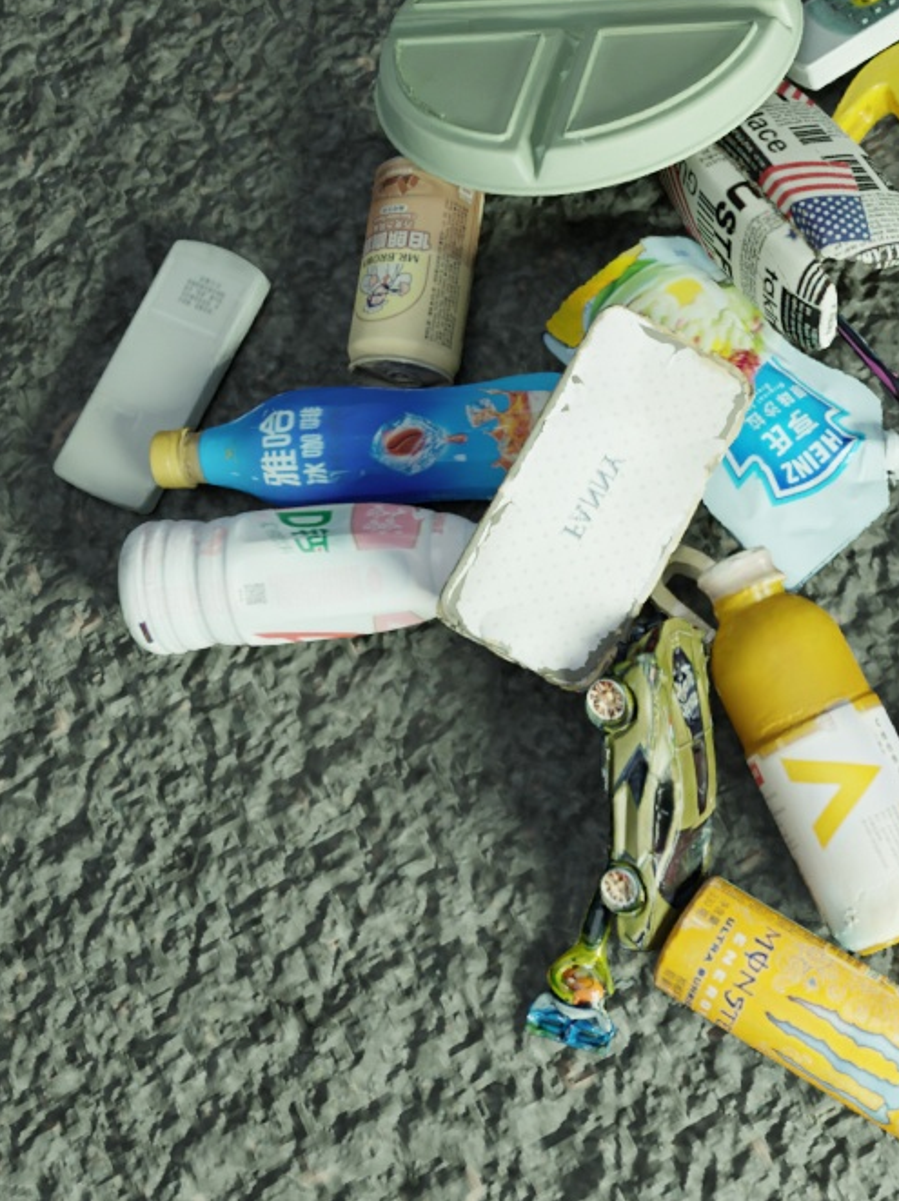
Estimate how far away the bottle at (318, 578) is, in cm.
82.8
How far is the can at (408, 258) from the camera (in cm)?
87.0
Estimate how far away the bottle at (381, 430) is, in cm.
84.6
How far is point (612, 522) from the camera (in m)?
0.742
